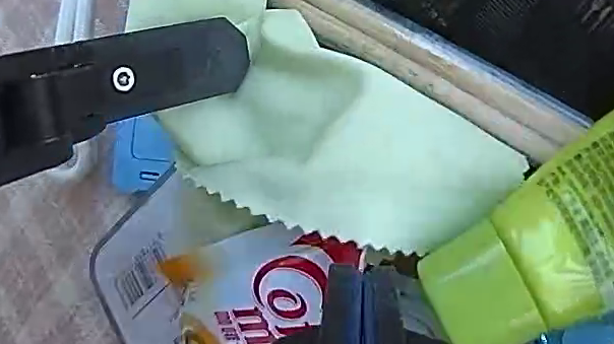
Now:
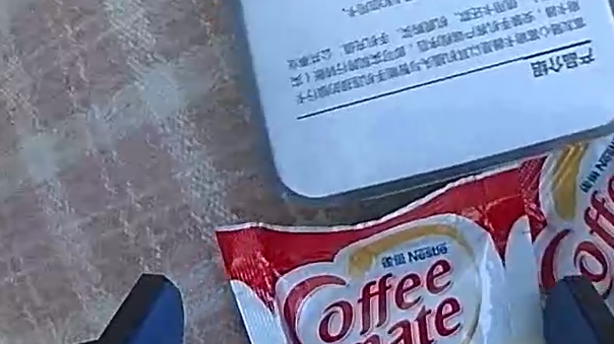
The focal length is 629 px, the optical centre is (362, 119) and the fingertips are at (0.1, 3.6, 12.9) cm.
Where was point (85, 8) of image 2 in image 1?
[73, 337]
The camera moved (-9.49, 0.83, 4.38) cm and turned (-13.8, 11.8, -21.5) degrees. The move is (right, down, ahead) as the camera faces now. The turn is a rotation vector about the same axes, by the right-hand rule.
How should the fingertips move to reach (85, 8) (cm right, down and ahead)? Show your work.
Match in image 1: (73, 337)
Lens distortion: too large to triangulate
Estimated depth ≈ 14.6 cm
Right of the camera ≈ -7.0 cm
Down from the camera ≈ -2.8 cm
Offset = (right, down, depth) − fingertips = (-7.0, -2.8, 14.6) − (0.1, 3.6, 12.9) = (-7.1, -6.4, 1.7) cm
Between the fingers? no
